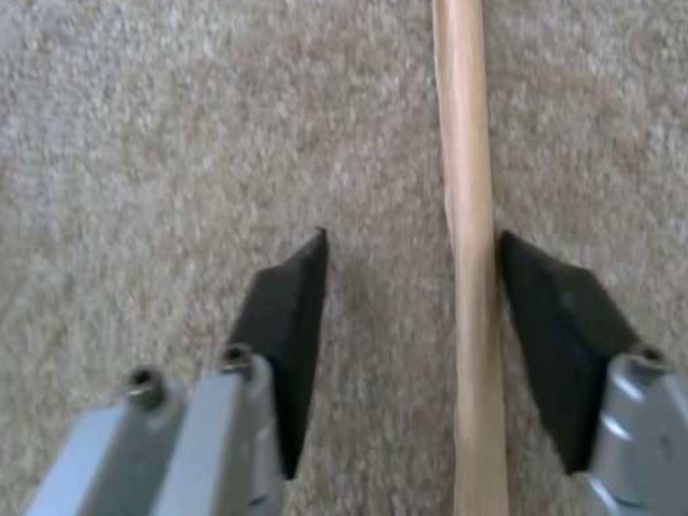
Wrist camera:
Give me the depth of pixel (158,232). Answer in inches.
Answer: 5.6 in
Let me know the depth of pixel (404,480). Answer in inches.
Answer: 4.6 in
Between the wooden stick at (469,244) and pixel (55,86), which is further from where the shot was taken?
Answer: Pixel (55,86)
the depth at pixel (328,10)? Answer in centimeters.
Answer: 15.0 cm
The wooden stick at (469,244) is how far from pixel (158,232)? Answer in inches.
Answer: 3.8 in
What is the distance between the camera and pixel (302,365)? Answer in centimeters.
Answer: 9.1 cm
